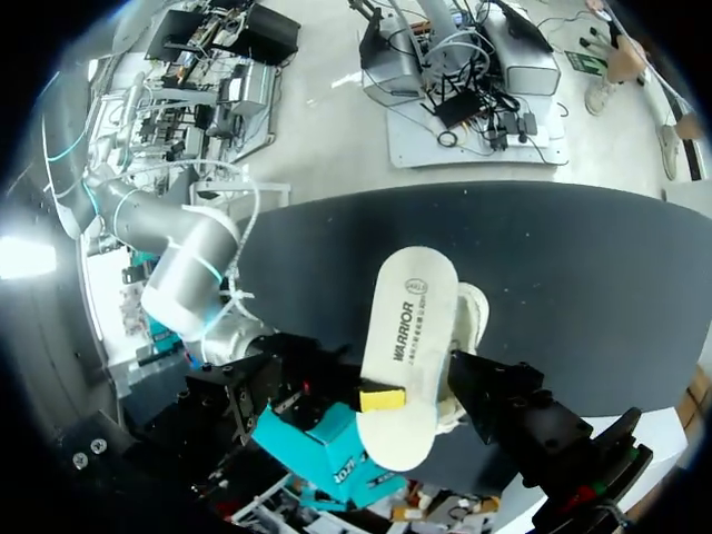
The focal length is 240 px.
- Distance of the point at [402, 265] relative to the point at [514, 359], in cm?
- 25.3 cm.
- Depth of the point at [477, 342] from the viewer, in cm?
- 28.9 cm.
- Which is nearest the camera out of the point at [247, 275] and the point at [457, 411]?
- The point at [457, 411].
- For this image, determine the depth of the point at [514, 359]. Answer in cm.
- 27.4 cm.
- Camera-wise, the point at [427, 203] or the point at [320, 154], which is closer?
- The point at [427, 203].
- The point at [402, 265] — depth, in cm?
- 17.4 cm.
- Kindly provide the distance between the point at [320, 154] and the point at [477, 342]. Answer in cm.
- 134.8 cm.
